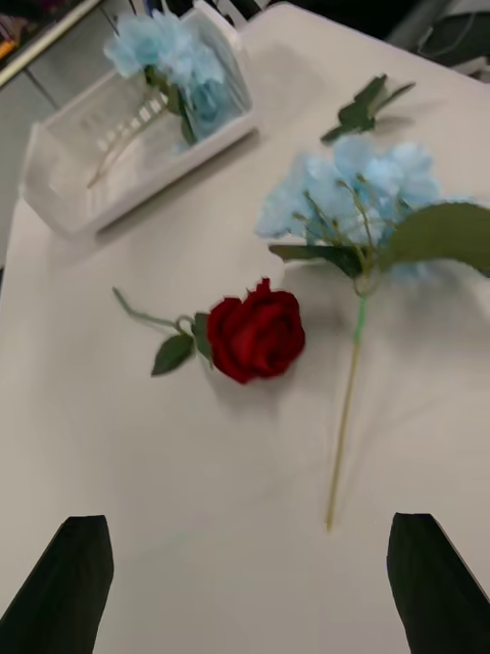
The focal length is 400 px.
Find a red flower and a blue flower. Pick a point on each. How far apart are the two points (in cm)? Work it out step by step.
Red flower: at (256, 333), depth ≈ 31.2 cm
Blue flower: at (346, 194), depth ≈ 30.1 cm
Gap across the image ≈ 12.4 cm
Depth gap = 31.2 − 30.1 = 1.1 cm
Straight-line distance = √(gap across the image² + depth gap²) = √(12.4² + 1.1²) = 12.4 cm
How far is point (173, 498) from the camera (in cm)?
33.4
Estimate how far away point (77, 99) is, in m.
0.71
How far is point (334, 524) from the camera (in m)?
0.27
